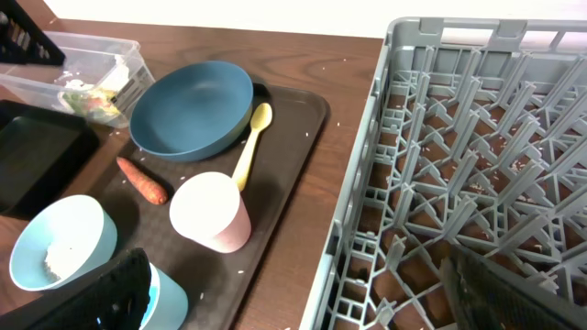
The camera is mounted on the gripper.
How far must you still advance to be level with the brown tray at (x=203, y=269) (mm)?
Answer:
Approximately 200 mm.
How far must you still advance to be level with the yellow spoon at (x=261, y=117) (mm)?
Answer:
Approximately 387 mm.
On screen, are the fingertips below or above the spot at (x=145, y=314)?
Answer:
Above.
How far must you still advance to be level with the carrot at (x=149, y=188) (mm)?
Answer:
Approximately 285 mm.
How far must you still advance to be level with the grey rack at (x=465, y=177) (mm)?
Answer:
Approximately 211 mm.
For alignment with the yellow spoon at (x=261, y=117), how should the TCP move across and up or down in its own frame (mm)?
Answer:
48 mm left, then 59 mm down.
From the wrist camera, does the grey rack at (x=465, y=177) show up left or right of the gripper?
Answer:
Right.
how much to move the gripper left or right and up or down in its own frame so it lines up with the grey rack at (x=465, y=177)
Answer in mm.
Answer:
186 mm right, then 74 mm down.
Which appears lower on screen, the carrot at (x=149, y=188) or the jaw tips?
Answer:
The jaw tips.
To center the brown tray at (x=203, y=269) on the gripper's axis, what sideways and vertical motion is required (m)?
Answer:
0.107 m left, then 0.195 m down.
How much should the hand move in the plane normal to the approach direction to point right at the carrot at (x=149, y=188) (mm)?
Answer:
196 mm left, then 130 mm down.
